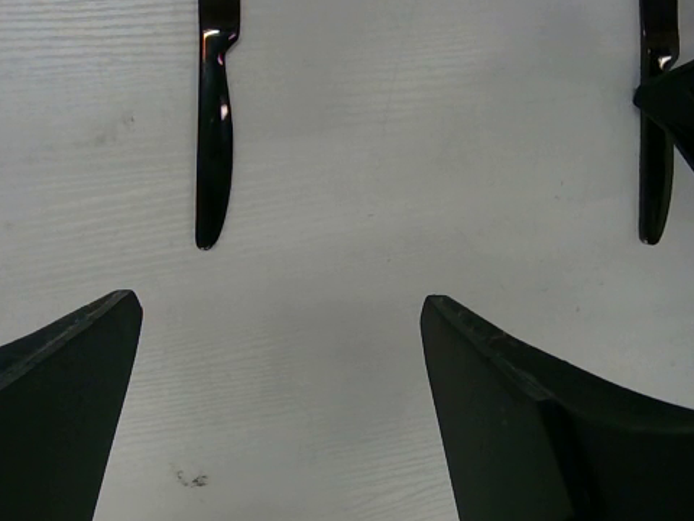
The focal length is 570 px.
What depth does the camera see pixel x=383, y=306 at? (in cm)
About 30.6 cm.

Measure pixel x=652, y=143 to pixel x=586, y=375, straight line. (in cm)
Roughly 27.4 cm in a straight line.

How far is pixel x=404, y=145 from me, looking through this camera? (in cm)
It's roughly 29.1 cm from the lens.

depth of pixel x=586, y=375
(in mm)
The camera is 95 mm from pixel x=586, y=375.

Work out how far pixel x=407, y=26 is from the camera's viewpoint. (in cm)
Somewhere near 28.0 cm.

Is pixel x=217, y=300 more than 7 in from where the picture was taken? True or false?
true

